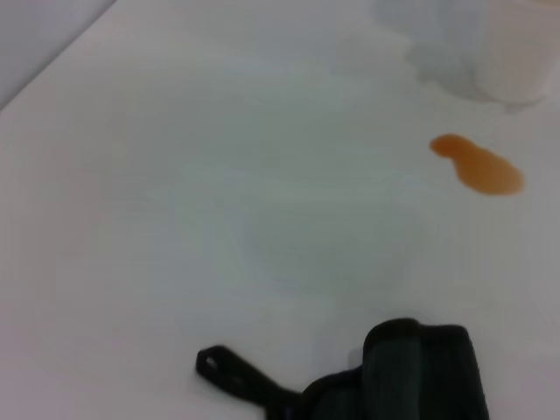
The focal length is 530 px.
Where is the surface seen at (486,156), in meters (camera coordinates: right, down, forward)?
(0.140, -0.037, 0.354)

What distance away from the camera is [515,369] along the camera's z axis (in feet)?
0.855

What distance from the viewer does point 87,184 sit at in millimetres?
352

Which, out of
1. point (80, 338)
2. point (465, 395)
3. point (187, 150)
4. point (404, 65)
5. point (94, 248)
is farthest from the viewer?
point (404, 65)

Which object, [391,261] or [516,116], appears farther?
[516,116]

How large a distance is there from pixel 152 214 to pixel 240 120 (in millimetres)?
102

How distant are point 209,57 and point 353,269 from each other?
0.233 meters

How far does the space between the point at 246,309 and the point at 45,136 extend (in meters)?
0.207

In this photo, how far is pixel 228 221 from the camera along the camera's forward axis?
1.073 feet

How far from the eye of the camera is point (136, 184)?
35.0 centimetres

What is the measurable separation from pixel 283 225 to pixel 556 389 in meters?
0.164

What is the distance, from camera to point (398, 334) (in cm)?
24.5

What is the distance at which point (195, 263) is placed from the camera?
12.11 inches

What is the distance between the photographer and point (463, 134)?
1.209ft

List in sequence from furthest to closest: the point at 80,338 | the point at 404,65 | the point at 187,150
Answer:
the point at 404,65 > the point at 187,150 > the point at 80,338

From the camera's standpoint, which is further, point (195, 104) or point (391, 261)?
point (195, 104)

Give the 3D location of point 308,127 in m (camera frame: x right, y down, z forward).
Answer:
(0.024, -0.061, 0.380)

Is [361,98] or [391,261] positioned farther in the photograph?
[361,98]

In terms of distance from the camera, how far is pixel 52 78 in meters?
0.428

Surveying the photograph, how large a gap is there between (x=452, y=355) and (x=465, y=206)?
0.109 metres

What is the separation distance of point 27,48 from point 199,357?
0.298 meters

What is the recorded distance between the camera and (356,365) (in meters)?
0.265

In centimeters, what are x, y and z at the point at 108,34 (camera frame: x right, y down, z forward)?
(-14.4, -15.4, 46.6)
